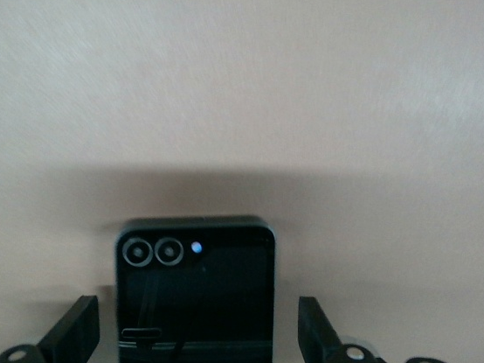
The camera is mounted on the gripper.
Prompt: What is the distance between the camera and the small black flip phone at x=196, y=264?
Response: 14.9 cm

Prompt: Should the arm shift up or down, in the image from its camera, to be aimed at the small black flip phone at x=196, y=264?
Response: up

